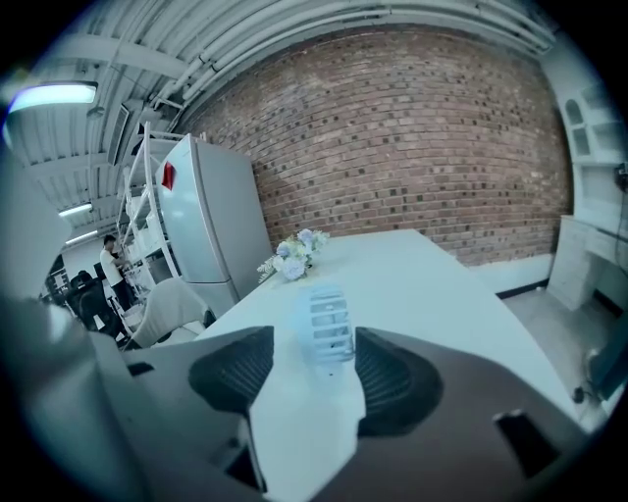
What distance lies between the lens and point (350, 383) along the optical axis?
0.145 metres

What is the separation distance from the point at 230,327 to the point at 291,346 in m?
0.165

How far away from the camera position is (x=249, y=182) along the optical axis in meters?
1.015

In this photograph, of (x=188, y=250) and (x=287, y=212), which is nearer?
(x=188, y=250)

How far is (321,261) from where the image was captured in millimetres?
577

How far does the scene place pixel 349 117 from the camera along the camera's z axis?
79.3 cm

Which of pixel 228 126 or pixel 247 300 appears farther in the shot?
pixel 228 126

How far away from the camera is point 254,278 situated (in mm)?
973

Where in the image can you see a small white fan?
[325, 326]

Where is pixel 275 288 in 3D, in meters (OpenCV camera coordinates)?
(-0.121, 0.110, 0.431)

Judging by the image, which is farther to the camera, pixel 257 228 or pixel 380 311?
pixel 257 228

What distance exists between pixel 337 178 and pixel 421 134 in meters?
0.665

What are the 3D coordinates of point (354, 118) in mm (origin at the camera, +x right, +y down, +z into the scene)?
(266, -914, 788)

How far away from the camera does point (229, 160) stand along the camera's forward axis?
0.806 metres

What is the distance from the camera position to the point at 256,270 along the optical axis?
100.6 cm

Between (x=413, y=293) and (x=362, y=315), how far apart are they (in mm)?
124

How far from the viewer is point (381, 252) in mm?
535

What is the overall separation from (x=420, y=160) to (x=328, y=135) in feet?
2.124
